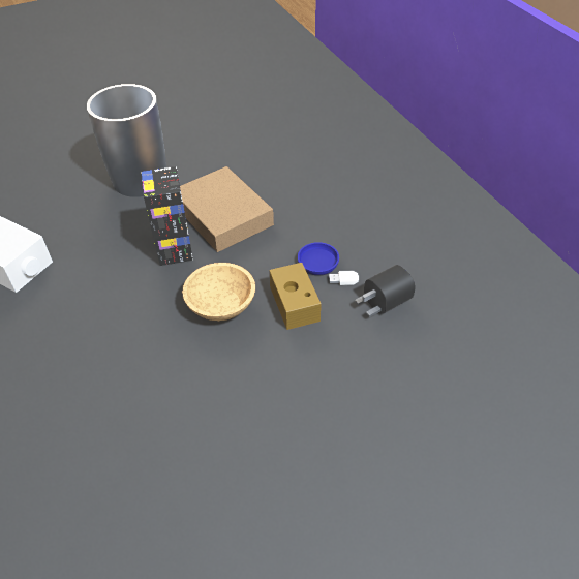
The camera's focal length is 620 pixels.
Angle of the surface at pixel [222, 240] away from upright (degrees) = 0
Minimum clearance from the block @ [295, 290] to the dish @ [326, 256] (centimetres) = 1.1
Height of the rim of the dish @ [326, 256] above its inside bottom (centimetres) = 0.8
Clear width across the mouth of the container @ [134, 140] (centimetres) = 8.2
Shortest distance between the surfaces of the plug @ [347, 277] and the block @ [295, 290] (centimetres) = 3.0
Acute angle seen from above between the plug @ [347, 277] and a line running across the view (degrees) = 2
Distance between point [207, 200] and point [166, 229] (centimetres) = 10.2
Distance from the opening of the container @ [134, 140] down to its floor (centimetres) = 12.1
